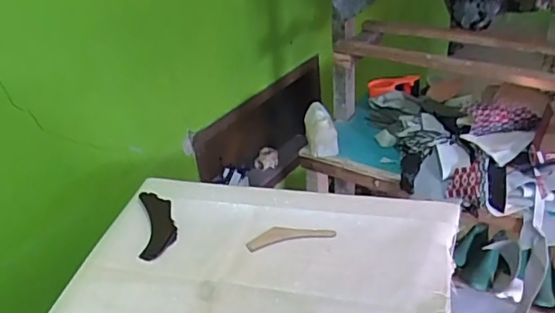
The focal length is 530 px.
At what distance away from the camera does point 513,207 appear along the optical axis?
1104 millimetres

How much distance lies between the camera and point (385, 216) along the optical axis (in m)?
0.940

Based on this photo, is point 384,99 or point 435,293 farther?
point 384,99

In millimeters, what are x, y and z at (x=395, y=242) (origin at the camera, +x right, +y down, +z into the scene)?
(197, 143, 888)

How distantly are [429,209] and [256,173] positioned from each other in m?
1.054

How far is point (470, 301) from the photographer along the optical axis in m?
1.647

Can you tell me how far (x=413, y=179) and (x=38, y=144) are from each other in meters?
0.836

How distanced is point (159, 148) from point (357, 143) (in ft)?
2.116

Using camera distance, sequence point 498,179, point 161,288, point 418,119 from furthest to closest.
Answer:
point 418,119 > point 498,179 > point 161,288

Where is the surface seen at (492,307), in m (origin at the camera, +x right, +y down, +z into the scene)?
(0.659, 0.465, 1.638)

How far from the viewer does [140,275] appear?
899 mm

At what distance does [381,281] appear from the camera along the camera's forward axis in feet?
2.718

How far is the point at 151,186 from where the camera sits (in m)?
1.067

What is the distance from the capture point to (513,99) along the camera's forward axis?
4.381 ft

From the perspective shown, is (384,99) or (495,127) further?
(384,99)

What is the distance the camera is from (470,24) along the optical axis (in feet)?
4.328

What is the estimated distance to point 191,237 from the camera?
0.957 meters

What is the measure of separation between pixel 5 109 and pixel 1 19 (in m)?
0.435

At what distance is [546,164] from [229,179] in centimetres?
98.3

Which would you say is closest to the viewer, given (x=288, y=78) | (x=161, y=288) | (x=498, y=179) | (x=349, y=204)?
(x=161, y=288)

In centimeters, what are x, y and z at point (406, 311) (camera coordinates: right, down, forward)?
(18.7, 22.6, 77.5)

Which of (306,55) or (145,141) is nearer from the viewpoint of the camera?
(145,141)

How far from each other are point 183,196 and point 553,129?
863 millimetres
